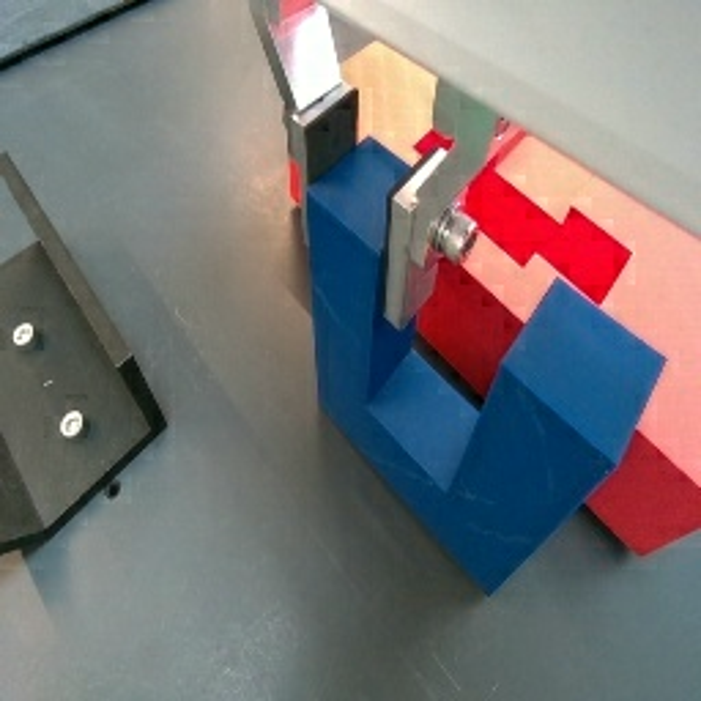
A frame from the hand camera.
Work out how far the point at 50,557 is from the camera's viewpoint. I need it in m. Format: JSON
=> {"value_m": 0.178}
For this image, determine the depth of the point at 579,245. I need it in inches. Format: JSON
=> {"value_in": 8.2}
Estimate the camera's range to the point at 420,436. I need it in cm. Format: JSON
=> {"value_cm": 17.4}
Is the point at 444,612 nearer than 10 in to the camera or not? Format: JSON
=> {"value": true}
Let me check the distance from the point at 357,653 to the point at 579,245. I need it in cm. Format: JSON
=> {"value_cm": 17.5}
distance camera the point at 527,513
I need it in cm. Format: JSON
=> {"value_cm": 13.0}
